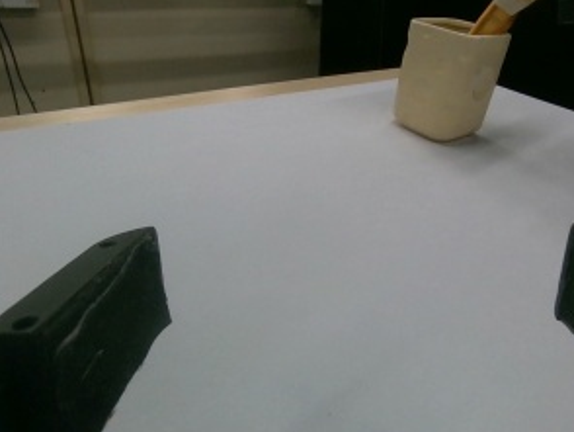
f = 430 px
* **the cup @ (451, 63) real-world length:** 13.4cm
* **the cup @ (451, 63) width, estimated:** 9.5cm
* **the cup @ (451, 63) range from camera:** 40.0cm
